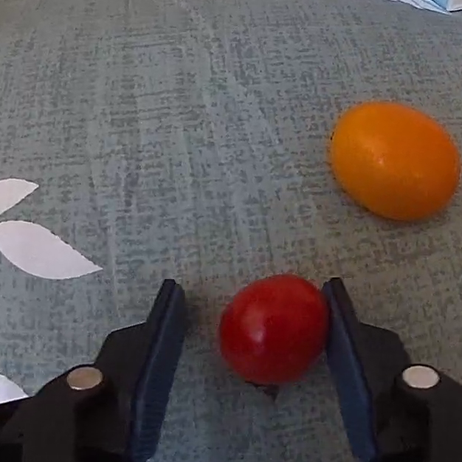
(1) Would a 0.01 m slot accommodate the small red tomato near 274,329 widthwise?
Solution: No
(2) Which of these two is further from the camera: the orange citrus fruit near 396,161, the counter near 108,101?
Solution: The counter
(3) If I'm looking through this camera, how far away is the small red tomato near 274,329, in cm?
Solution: 10.3 cm
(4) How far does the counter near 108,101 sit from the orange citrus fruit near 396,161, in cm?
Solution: 11.3 cm
